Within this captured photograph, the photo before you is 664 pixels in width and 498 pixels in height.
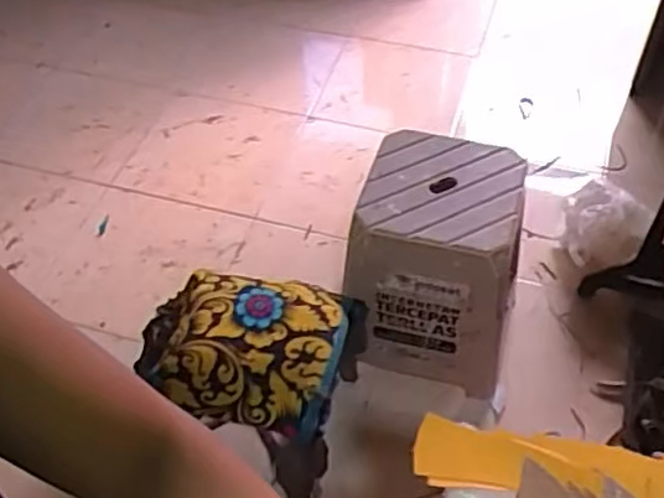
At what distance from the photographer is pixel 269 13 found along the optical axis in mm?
2845

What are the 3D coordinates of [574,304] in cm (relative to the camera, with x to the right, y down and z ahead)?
(56.0, 12.7, 168.4)

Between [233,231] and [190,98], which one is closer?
[233,231]

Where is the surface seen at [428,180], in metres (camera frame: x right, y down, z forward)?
(0.175, -0.125, 1.328)

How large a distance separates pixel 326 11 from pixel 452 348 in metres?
1.761

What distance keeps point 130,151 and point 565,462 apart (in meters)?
1.680

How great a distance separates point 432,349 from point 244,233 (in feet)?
2.097

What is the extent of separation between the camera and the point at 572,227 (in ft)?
5.461

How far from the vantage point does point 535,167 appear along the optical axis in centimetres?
196.7

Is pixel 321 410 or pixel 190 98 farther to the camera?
pixel 190 98

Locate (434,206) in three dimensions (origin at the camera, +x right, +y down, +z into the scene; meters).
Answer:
(0.181, -0.076, 1.289)

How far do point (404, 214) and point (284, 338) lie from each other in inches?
12.34

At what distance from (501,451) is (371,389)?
0.954 m

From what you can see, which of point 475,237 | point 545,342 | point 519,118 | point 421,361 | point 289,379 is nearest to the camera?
point 289,379

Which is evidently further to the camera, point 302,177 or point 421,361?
point 302,177

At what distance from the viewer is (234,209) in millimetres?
1881

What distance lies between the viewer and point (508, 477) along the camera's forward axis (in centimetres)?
59.0

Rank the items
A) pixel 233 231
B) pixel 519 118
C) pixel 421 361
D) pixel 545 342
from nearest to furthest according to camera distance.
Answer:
pixel 421 361 → pixel 545 342 → pixel 233 231 → pixel 519 118

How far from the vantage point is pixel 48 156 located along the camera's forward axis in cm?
206.3

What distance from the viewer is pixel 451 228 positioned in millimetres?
1253

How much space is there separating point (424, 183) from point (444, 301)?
0.216 metres

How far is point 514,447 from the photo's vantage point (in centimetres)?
59.8

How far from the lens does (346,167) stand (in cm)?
197.6
